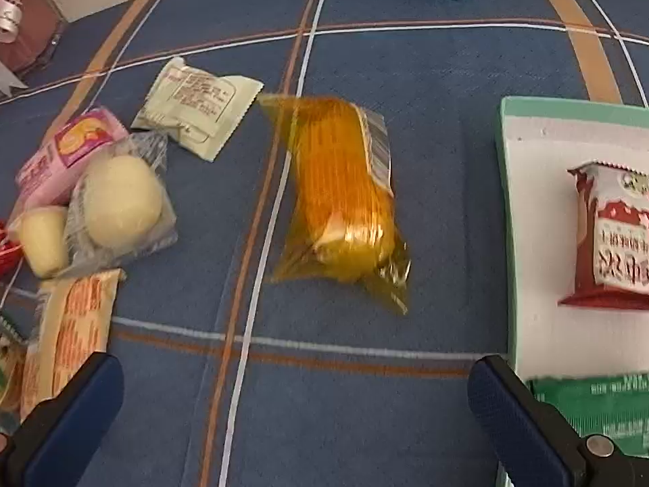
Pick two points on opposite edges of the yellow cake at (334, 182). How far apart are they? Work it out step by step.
Actual size: about 8.5 cm
Opposite edges: (328, 97), (342, 283)
Size in the image = sqrt((342 - 328)^2 + (283 - 97)^2) = 187 px
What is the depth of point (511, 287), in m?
0.16
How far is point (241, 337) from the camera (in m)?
0.20
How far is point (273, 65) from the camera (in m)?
0.28
